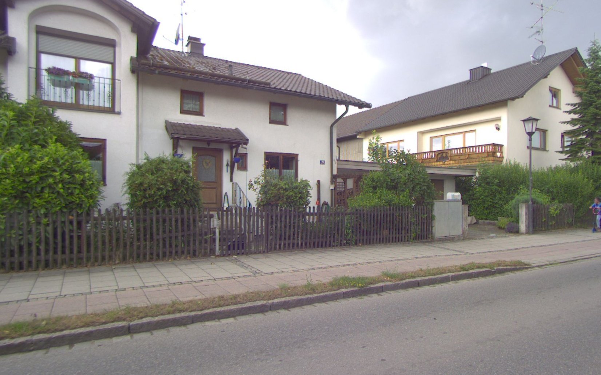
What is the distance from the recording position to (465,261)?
7.29 metres

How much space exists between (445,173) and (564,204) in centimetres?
580

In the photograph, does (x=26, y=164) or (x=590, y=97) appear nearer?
(x=26, y=164)

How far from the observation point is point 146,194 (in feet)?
23.1

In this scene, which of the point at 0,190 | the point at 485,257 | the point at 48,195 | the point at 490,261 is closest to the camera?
the point at 0,190

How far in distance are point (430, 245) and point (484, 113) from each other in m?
15.9

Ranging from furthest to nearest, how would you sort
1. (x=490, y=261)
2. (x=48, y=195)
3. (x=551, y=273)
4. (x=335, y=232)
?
(x=335, y=232), (x=490, y=261), (x=551, y=273), (x=48, y=195)

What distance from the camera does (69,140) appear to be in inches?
309

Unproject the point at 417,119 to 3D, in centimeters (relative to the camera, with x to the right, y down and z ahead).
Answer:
(854, -481, 2655)

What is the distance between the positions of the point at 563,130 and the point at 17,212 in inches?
1050

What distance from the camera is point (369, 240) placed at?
9814mm

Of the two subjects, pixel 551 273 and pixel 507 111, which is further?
pixel 507 111

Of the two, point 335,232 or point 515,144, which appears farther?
point 515,144

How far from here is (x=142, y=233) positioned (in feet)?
23.3

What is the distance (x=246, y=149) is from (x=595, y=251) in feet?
34.7

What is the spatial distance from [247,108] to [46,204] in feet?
25.4

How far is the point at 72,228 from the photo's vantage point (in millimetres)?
6258

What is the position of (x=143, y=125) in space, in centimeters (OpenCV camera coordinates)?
(-485, -184, 1089)

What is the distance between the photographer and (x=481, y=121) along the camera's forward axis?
23169 millimetres

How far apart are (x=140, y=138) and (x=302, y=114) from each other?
19.7ft

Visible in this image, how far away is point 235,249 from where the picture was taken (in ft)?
25.4

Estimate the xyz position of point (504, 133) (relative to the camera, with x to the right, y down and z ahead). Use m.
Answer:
(11.86, -3.01, 21.39)

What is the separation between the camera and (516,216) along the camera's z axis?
45.7 ft
